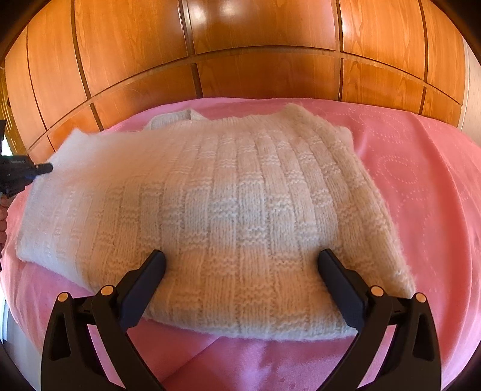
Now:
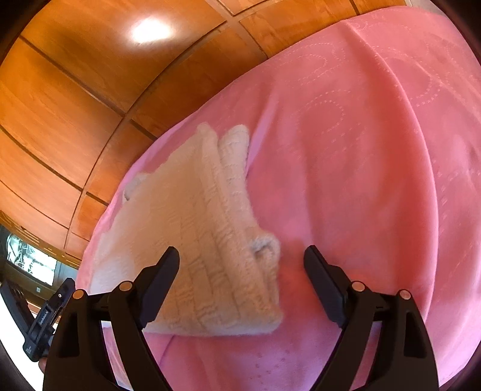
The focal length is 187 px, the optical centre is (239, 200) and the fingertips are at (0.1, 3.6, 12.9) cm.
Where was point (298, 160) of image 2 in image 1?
[392, 189]
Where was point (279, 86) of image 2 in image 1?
[367, 129]
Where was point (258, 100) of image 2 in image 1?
[351, 128]
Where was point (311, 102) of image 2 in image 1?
[393, 157]
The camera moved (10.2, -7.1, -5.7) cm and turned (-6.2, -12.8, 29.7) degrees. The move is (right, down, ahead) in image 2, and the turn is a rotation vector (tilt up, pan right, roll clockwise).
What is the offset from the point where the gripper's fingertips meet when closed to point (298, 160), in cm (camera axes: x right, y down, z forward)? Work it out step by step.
In image 1: (392, 189)
Lens distortion: too large to triangulate
Estimated depth: about 16.4 cm
Right of the camera: about 5.4 cm
Down from the camera: about -3.7 cm
From the fingertips = (right, down, depth) - fingertips = (5.4, -3.7, 16.4) - (0.1, 3.6, 12.9) = (5.3, -7.3, 3.5) cm
If I closed now, would that point be between the fingertips? no
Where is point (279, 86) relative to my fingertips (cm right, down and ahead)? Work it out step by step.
In image 1: (367, 129)
Lens distortion: too large to triangulate
Estimated depth: about 24.0 cm
Right of the camera: about 5.9 cm
Down from the camera: about -17.2 cm
From the fingertips = (right, down, depth) - fingertips = (5.9, -17.2, 24.0) - (0.1, 3.6, 12.9) = (5.8, -20.8, 11.1) cm
If I closed now, would that point be between the fingertips? no
